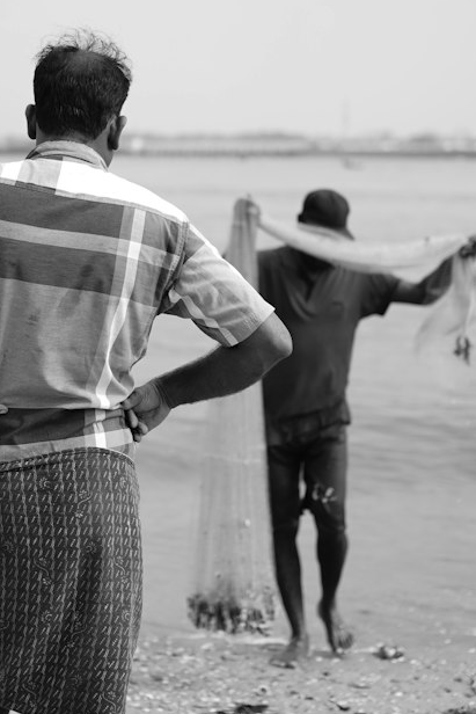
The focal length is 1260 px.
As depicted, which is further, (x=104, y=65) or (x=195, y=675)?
(x=195, y=675)

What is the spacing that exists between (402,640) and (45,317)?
16.6ft

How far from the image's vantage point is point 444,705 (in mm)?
5513

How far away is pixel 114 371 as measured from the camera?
101 inches

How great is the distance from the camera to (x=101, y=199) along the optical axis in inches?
97.6

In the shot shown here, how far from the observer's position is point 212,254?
2.60m

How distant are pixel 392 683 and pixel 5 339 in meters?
3.94

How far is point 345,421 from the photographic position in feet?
19.6

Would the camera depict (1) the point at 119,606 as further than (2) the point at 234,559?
No

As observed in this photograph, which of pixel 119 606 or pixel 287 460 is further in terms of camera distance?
pixel 287 460

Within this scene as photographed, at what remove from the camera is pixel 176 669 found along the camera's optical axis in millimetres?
6019

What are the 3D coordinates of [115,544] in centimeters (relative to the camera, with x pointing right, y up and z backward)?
(-25, -37, -255)

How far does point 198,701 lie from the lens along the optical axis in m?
5.35

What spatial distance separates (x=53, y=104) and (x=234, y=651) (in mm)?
4217

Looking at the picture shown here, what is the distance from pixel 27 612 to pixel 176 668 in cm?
365

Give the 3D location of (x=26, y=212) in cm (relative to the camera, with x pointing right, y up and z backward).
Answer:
(-42, 29, -246)

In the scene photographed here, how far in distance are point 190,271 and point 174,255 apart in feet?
0.17

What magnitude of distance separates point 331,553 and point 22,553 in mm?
3776

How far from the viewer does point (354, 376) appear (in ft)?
52.7

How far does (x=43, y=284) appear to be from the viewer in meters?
2.46

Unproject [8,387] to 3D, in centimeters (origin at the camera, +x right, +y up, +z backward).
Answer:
(-45, -6, -248)
